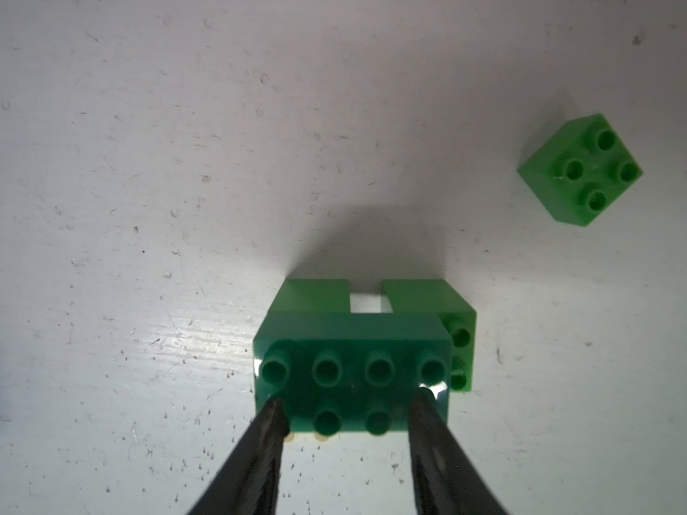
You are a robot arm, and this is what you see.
In the tool frame, the long green brick located at (352,344) is offset from the fingertips by one millimetre right, seventeen millimetres up and nine millimetres forward.
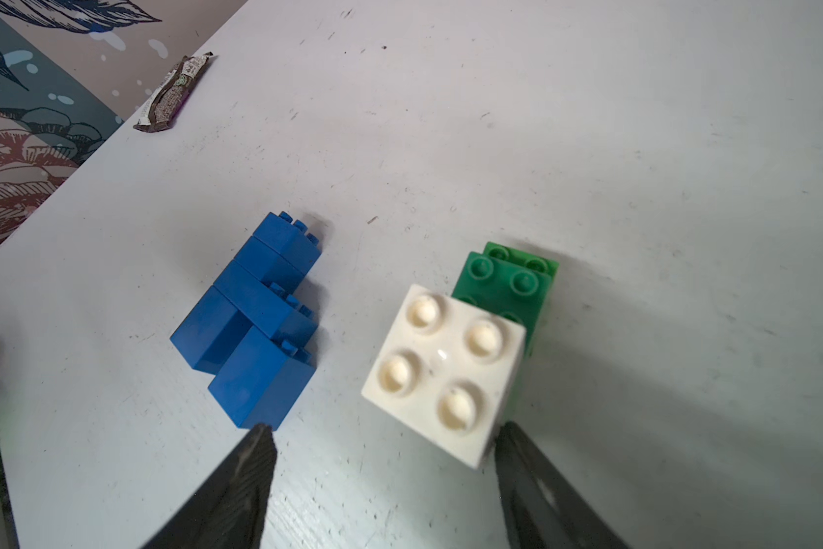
In the tool frame, the white brick located at (446,368) is offset from the fingertips by fifteen millimetres right, twenty-six millimetres up and one millimetre back.
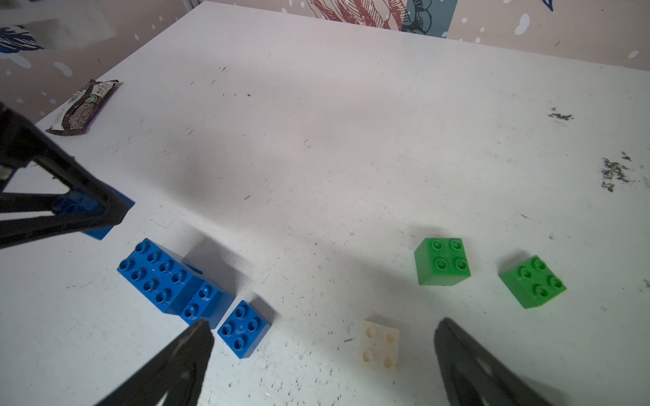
In the tool frame, the white brick located at (381,345) is offset from the fingertips by forty-six millimetres right, ninety-four millimetres down and fifty-four millimetres forward.
